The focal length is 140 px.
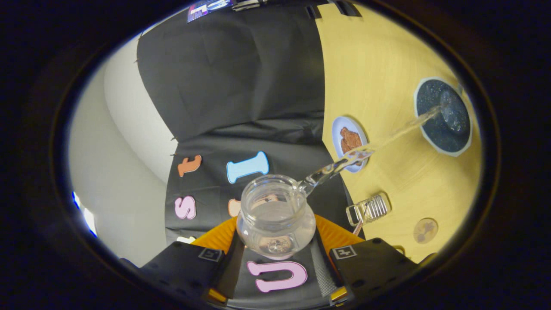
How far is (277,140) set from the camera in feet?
3.148

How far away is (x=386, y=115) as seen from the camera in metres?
0.223

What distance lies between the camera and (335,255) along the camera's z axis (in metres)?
0.062

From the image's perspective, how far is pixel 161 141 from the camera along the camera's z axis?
4.283ft

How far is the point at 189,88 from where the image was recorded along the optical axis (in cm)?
69.6

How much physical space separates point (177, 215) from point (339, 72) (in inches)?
52.23

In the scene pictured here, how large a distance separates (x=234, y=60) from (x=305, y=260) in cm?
123.2

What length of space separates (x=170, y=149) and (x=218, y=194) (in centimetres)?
128.6

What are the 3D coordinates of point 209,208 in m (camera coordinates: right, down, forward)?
(-0.441, 0.344, 0.765)

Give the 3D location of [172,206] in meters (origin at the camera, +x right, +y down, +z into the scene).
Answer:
(-0.858, 0.420, 0.837)

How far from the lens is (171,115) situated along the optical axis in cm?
90.4

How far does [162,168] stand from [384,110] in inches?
108.44

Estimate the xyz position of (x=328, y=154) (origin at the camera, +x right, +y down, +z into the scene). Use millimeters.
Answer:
(283, -38, 777)

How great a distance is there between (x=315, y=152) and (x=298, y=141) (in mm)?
162

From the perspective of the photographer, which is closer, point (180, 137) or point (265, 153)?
point (265, 153)

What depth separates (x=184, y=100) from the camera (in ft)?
2.580

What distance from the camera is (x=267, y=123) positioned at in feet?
3.542

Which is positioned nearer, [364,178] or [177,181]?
[364,178]

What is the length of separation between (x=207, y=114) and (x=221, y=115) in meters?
0.121

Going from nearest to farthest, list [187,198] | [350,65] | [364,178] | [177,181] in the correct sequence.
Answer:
[350,65], [364,178], [187,198], [177,181]

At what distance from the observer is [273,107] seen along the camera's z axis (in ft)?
3.176

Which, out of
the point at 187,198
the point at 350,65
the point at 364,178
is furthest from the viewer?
the point at 187,198

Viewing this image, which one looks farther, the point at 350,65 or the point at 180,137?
the point at 180,137
